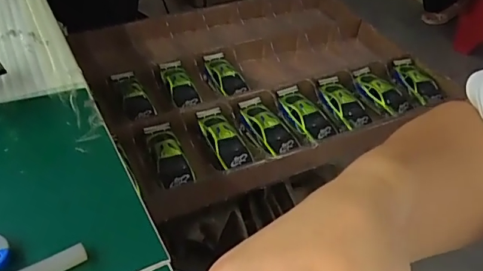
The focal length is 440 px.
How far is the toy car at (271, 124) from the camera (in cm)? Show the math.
Edge pixels: (240, 101), (288, 152)
True size ≈ 11.0 cm
Size in pixels = sqrt((288 - 240)^2 + (152 - 101)^2) = 70 px
Distance from the camera = focal length * true size / size in pixels = 440 * 11.0 / 70 = 69.1 cm
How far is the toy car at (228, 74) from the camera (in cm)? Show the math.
Edge pixels: (205, 55), (237, 93)
True size ≈ 9.0 cm
Size in pixels = sqrt((237 - 205)^2 + (93 - 55)^2) = 50 px
Distance from the camera = focal length * true size / size in pixels = 440 * 9.0 / 50 = 79.2 cm
